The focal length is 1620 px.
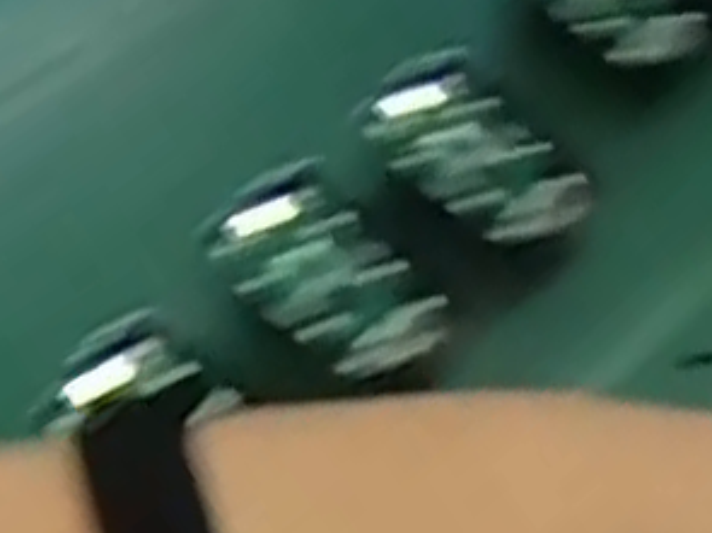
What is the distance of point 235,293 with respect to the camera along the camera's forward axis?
0.472m

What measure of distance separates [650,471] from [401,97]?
0.245 metres

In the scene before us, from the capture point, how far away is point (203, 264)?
470 millimetres

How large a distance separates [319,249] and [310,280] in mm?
15

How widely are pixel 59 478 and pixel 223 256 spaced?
18.7 centimetres

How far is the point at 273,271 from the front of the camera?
47.2 centimetres

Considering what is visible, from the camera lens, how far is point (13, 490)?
29.1cm

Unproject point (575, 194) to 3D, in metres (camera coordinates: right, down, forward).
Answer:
(0.070, -0.023, 0.514)

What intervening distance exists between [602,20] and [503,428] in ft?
0.908

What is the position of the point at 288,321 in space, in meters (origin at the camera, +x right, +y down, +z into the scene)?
(-0.020, 0.016, 0.471)

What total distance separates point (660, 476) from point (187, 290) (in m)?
0.218

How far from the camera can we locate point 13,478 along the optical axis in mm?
292

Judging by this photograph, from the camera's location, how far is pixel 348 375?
1.530 feet

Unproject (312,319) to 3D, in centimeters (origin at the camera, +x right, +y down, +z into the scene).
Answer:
(-1.3, 1.5, 47.1)

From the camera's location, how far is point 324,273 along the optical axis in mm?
481

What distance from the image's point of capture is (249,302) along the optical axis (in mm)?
471

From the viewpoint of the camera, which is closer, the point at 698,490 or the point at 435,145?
the point at 698,490

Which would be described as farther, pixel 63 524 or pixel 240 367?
pixel 240 367

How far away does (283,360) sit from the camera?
0.466m

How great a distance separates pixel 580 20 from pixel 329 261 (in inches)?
5.22

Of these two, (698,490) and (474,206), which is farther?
(474,206)
